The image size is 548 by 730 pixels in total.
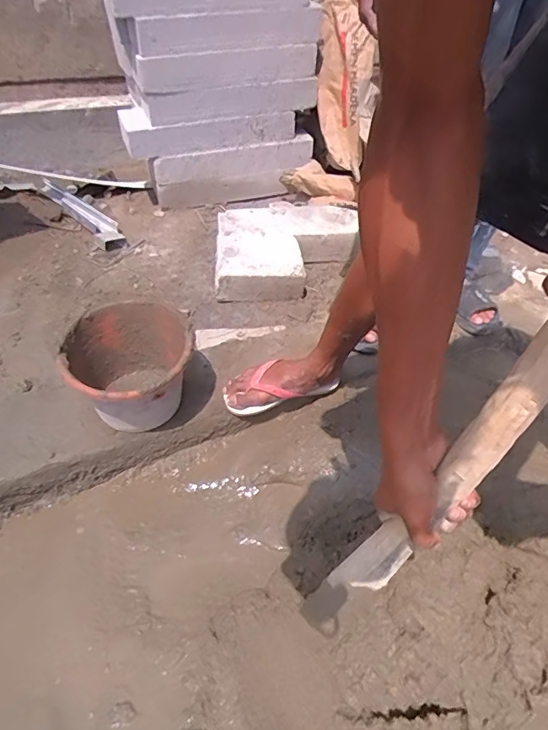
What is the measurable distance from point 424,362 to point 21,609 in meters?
0.741

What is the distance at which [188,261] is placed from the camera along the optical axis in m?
1.493

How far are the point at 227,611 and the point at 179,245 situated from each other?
44.57 inches

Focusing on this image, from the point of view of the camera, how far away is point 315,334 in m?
1.094

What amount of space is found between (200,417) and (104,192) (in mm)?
1209

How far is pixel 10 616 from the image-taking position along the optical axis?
0.752 metres

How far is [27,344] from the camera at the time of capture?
117.4 centimetres

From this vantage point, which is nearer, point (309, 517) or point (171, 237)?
point (309, 517)

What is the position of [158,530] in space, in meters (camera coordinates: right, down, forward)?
(-0.207, 0.297, 0.867)

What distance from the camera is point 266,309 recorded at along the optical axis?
130.8 centimetres

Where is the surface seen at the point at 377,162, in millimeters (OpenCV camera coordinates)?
(72, -141, 336)

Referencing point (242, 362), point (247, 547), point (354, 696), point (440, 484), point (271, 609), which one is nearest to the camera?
point (440, 484)

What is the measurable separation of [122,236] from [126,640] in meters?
1.201

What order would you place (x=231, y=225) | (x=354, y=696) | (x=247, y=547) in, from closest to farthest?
(x=354, y=696) → (x=247, y=547) → (x=231, y=225)

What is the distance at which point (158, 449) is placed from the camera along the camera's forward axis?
91.8cm

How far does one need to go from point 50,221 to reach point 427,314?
150.6cm

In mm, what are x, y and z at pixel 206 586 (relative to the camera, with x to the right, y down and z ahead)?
(-111, 365, 797)

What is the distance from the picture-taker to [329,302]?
1.334 meters

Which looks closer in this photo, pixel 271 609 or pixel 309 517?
pixel 271 609

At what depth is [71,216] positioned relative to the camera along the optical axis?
1.596 m

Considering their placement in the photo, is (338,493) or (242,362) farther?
(242,362)

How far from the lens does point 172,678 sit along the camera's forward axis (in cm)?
69.6

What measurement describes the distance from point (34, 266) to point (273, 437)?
92.0 cm
